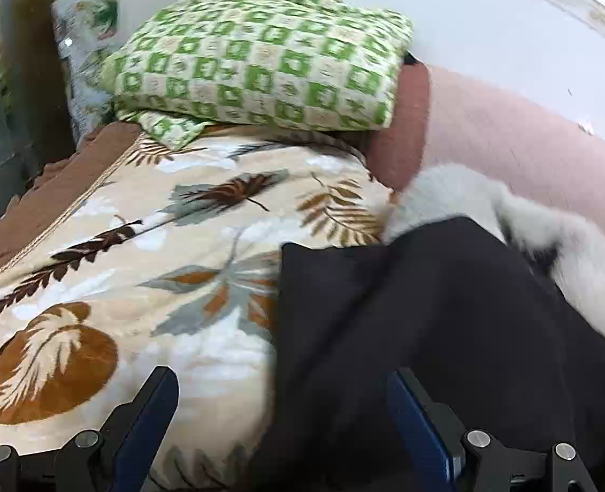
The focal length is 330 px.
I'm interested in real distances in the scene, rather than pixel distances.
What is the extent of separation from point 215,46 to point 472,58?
586mm

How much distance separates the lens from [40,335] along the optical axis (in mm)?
193

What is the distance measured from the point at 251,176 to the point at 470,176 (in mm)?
272

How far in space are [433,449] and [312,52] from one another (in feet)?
1.53

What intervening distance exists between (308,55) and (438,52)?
0.44 meters

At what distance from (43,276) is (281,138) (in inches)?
16.28

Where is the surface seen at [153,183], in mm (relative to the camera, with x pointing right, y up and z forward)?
(-211, 93, 435)

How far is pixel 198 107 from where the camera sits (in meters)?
0.49

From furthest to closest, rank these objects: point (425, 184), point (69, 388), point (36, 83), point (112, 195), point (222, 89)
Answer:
point (36, 83), point (222, 89), point (112, 195), point (425, 184), point (69, 388)

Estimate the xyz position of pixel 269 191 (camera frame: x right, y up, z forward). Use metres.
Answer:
(-0.042, 0.072, 0.430)

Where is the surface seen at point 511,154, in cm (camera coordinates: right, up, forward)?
(36.3, 16.9, 47.6)

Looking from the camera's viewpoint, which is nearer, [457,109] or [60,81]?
[457,109]

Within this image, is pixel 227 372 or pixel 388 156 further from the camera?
pixel 388 156

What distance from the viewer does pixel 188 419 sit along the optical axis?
7.29 inches

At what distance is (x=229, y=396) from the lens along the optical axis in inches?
8.07

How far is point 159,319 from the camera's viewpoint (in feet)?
0.82

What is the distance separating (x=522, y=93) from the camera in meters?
0.63

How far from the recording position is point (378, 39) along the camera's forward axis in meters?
0.42

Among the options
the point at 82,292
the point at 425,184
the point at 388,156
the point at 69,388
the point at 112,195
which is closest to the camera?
the point at 69,388

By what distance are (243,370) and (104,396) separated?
0.10m

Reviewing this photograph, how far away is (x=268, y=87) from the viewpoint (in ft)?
1.43

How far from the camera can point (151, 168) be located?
1.513 ft

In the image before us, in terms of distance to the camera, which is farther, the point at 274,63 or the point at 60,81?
the point at 60,81
